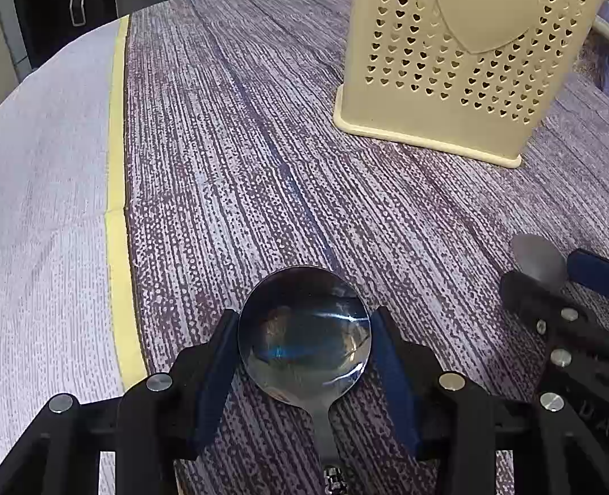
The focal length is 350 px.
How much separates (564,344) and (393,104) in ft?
0.500

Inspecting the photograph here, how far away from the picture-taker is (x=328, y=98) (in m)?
0.224

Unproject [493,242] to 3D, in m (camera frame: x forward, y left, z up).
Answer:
(0.161, -0.097, 0.002)

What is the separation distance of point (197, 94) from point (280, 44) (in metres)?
0.104

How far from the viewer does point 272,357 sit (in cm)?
10.8

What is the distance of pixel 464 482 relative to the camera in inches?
1.85

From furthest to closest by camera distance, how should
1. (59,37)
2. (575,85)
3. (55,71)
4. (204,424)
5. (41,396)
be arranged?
(59,37) → (575,85) → (55,71) → (41,396) → (204,424)

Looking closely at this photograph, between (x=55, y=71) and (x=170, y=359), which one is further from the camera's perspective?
(x=55, y=71)

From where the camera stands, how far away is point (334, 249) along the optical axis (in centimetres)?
15.2

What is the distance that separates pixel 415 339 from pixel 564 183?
0.179m

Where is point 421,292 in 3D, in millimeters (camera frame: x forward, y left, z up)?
(142, -50, -19)

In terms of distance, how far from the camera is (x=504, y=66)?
0.148m

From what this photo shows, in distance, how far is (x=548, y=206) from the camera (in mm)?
181

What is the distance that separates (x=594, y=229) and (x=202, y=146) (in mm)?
257

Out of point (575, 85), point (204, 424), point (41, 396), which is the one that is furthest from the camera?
point (575, 85)

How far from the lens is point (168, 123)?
20.0 centimetres

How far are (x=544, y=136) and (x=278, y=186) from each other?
22.8 centimetres

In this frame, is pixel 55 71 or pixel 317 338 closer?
pixel 317 338

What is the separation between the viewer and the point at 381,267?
0.148m

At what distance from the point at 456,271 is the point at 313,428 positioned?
0.093 m

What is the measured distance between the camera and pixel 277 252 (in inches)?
5.86

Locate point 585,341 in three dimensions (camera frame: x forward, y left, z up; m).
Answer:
(0.080, -0.088, -0.031)

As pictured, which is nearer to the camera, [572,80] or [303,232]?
[303,232]
